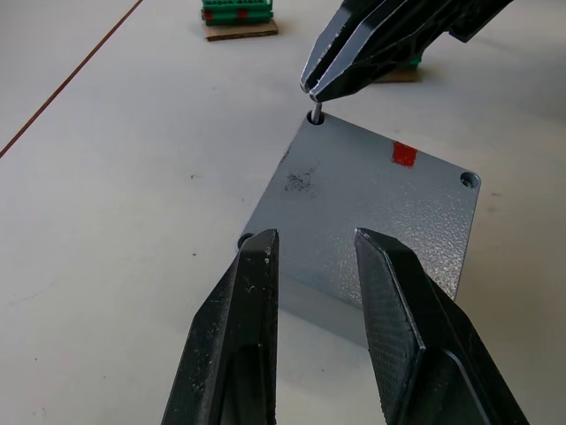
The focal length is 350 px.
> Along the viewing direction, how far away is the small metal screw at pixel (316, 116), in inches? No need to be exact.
~6 inches.
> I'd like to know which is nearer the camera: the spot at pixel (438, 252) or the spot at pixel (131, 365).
The spot at pixel (438, 252).
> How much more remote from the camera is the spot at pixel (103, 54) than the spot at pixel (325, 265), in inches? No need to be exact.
~4 inches.
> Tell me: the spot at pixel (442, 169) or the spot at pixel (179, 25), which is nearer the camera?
The spot at pixel (442, 169).
